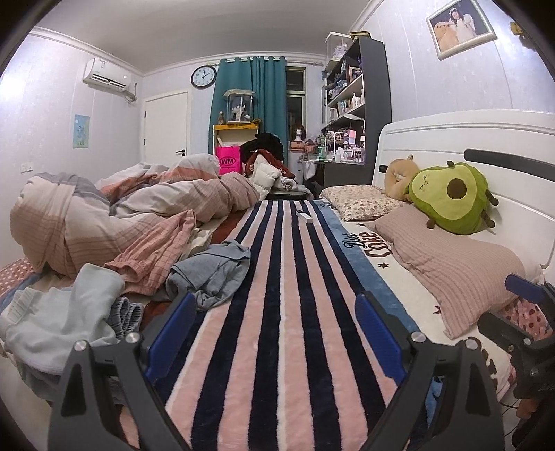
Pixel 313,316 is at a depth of 377 millimetres.
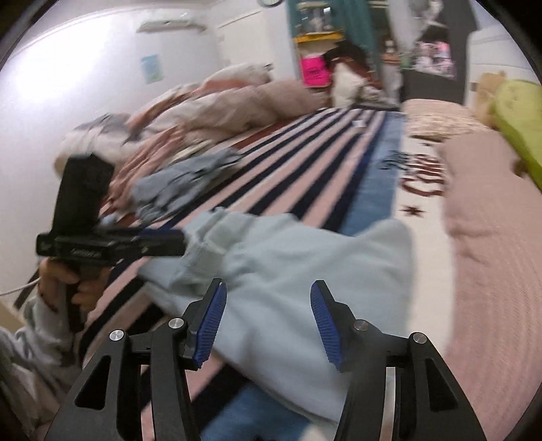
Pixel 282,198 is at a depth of 367 millimetres.
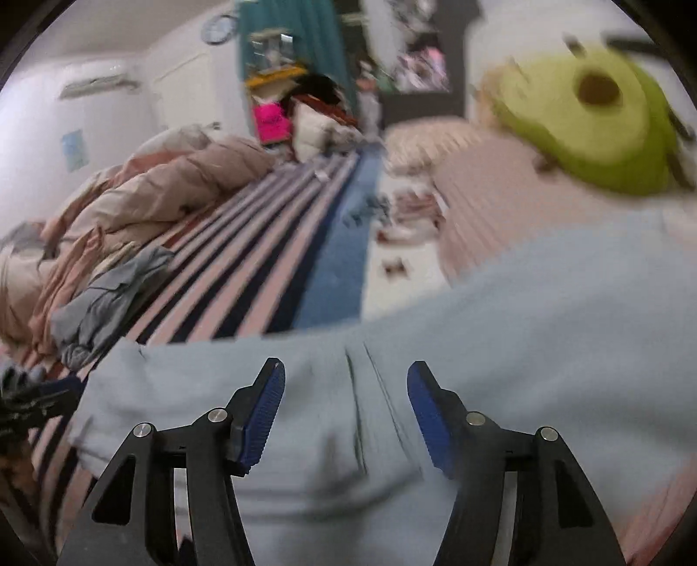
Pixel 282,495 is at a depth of 121 millimetres.
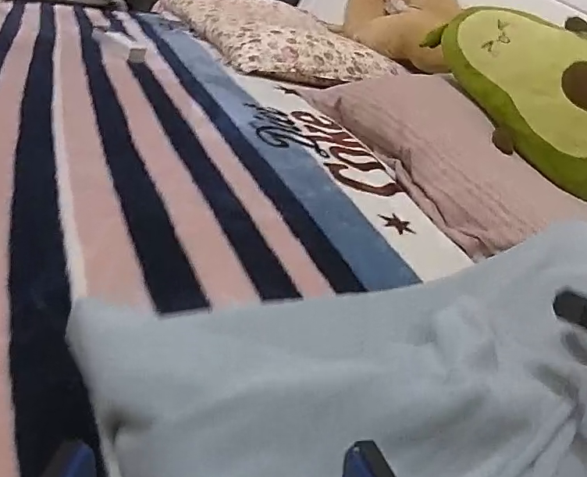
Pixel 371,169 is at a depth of 553 millimetres.
